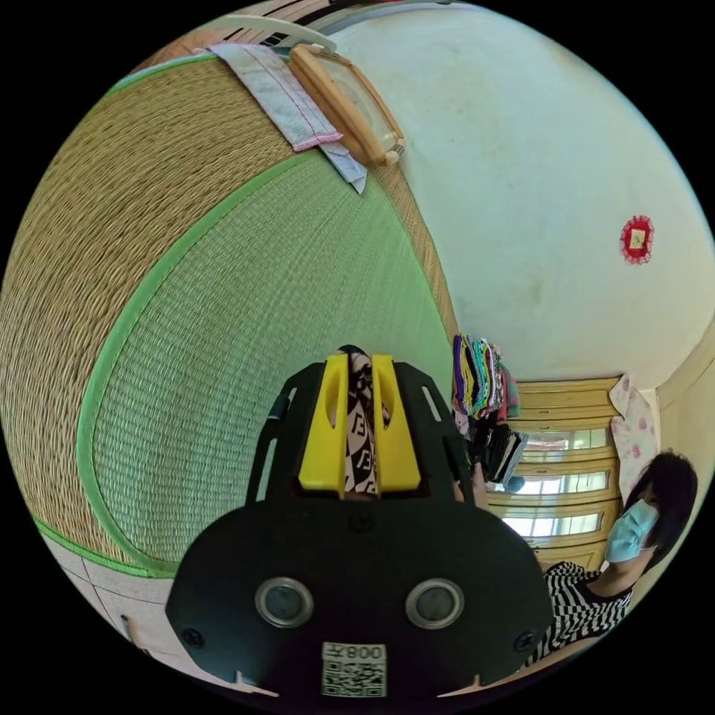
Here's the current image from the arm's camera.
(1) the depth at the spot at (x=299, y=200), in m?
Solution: 0.239 m
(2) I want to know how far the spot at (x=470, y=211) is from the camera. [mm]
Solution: 673 mm
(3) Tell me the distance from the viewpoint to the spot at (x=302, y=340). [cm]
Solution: 25.7 cm
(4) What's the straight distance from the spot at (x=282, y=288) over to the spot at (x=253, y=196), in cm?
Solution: 12.3 cm
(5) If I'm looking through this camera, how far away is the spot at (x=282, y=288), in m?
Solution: 0.229 m
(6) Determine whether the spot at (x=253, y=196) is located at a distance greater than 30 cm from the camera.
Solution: no
